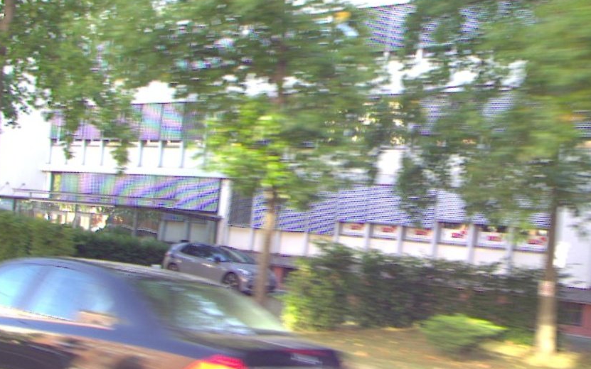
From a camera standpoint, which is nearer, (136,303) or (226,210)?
(136,303)

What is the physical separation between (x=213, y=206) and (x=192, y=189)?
64.2 inches

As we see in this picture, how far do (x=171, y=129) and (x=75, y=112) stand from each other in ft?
62.2

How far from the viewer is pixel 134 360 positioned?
4.39 metres

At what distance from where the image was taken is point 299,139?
35.7ft

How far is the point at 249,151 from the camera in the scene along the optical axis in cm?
1226

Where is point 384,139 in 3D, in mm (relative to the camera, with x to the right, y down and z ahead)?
(1718, -818, 13590)

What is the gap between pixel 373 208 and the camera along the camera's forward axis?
26718 mm

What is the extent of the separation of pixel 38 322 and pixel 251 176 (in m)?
5.74

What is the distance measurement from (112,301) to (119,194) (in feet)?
105

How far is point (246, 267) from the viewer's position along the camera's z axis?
23498mm

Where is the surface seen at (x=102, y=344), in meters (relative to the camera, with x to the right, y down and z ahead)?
(-1.28, 1.03, 4.77)

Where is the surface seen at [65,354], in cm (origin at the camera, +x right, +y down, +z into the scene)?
(-153, 110, 481)

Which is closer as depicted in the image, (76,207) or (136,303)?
(136,303)

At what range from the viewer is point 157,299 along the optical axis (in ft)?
16.6

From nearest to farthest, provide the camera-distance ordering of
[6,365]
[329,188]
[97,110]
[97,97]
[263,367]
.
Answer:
1. [263,367]
2. [6,365]
3. [329,188]
4. [97,97]
5. [97,110]

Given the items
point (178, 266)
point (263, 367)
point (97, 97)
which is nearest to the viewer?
point (263, 367)

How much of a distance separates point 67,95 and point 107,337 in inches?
451

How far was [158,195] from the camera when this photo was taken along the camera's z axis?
34.3 m

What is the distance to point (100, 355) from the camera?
15.1ft

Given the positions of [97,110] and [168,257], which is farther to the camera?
[168,257]

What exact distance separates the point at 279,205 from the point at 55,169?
2979 centimetres

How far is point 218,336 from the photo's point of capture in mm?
4889
